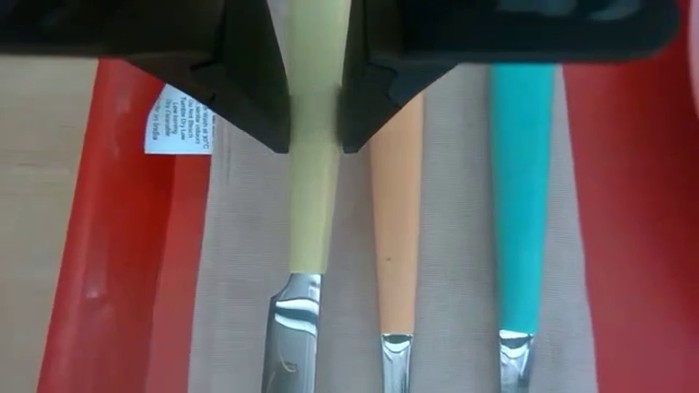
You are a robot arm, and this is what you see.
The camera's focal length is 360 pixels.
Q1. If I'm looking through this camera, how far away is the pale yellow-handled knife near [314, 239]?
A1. 10.8 centimeters

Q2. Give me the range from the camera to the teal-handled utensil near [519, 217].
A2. 10.7 centimeters

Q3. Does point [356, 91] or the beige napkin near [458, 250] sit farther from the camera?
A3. the beige napkin near [458, 250]

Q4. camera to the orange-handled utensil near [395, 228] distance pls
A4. 11.1 centimeters

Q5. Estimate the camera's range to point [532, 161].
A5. 10.8 centimeters

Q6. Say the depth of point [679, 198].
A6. 11.2 centimeters

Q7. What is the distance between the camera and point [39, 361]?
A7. 12.3 centimeters

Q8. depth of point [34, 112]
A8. 14.7 centimeters

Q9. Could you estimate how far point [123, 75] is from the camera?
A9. 12.7 centimeters

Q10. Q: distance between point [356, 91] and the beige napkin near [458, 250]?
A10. 6.7 centimeters

